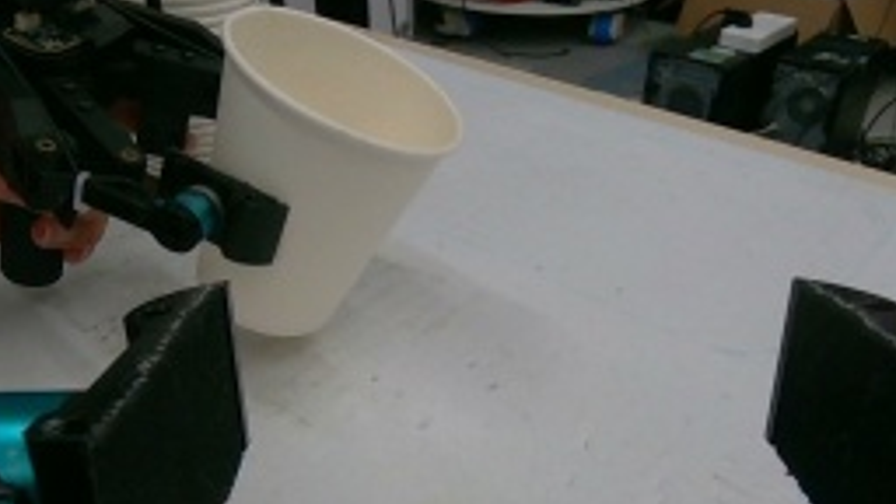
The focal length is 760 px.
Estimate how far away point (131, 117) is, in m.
0.286
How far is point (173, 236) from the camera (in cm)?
22.3
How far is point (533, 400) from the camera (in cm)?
27.7
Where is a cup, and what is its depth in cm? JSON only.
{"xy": [320, 162], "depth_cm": 23.0}
